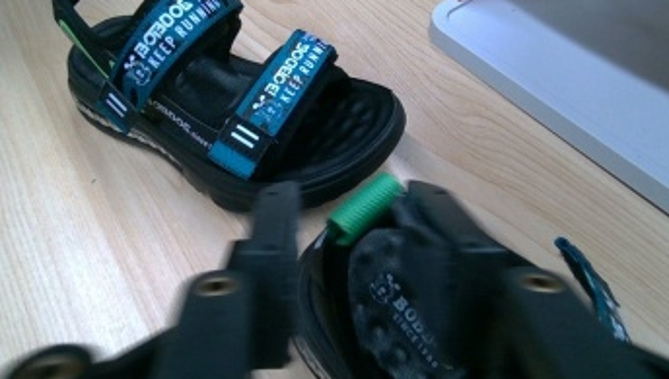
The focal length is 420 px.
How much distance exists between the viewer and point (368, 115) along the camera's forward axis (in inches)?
7.64

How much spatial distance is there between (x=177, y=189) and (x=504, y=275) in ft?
0.59

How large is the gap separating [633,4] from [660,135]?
0.11 m

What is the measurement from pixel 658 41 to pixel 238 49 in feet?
0.85

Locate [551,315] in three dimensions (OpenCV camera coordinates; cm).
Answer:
(3.1, 1.8, 6.3)

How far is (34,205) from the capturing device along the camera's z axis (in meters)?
0.21

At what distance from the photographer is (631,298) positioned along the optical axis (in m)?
0.19

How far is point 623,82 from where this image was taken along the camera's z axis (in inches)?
9.62

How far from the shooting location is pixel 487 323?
8.0 centimetres

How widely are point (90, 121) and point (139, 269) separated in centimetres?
10.1

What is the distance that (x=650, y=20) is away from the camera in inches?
10.74

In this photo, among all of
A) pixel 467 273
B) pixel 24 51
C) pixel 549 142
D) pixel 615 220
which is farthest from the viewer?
pixel 24 51

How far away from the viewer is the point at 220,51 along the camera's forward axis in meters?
0.20

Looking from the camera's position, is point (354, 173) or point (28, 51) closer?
point (354, 173)

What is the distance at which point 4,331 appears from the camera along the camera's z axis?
0.18 metres

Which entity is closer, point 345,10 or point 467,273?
point 467,273

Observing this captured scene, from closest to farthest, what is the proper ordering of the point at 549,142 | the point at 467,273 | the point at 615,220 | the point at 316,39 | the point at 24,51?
the point at 467,273
the point at 316,39
the point at 615,220
the point at 549,142
the point at 24,51

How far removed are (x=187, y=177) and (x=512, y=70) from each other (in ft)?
0.63

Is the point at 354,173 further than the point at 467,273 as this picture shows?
Yes

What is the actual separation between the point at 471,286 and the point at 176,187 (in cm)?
17.4

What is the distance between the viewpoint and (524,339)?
6.3 centimetres

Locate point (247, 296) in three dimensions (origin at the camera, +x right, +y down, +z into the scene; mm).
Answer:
(-14, 17, 66)

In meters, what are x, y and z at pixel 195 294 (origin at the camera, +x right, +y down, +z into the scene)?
(-0.022, 0.016, 0.066)
